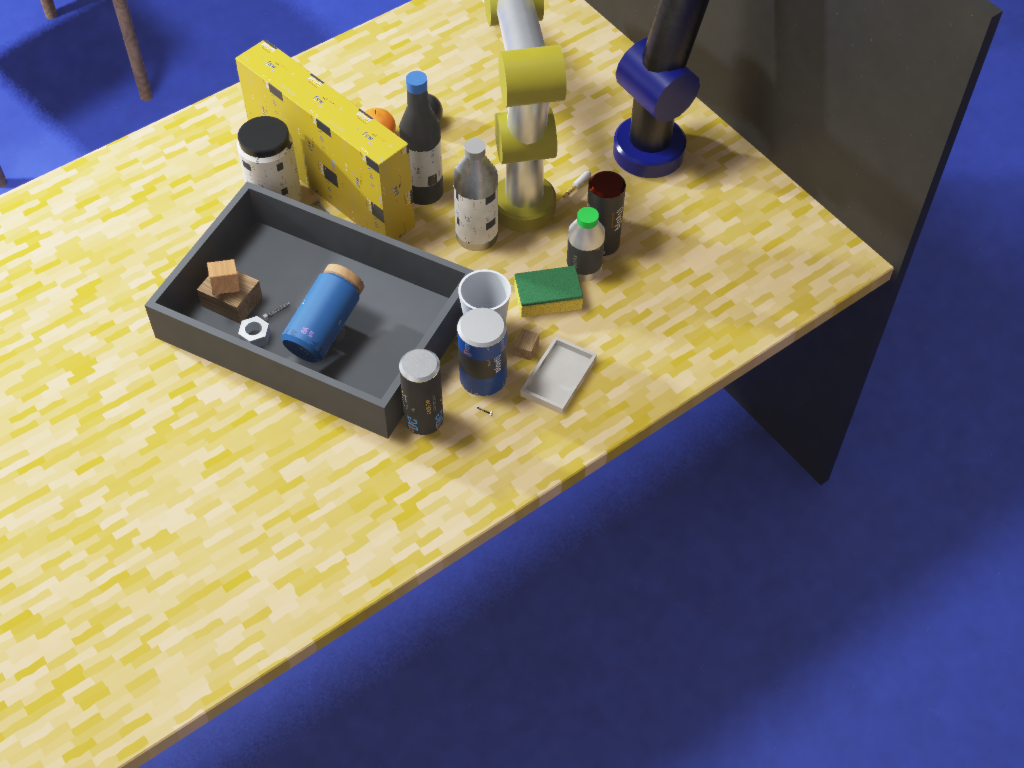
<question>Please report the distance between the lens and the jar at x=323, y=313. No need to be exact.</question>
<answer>Approx. 190 cm</answer>
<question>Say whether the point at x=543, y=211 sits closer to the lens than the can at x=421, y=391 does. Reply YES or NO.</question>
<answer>NO</answer>
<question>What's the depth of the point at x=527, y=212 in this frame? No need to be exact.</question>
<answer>Approx. 208 cm</answer>
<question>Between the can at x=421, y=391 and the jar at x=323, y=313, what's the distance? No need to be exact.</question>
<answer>Approx. 20 cm</answer>
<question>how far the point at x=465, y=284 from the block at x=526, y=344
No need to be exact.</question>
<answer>Approx. 12 cm</answer>
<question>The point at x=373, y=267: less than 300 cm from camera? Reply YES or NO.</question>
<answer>YES</answer>
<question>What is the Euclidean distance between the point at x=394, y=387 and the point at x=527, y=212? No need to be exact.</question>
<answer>Approx. 39 cm</answer>
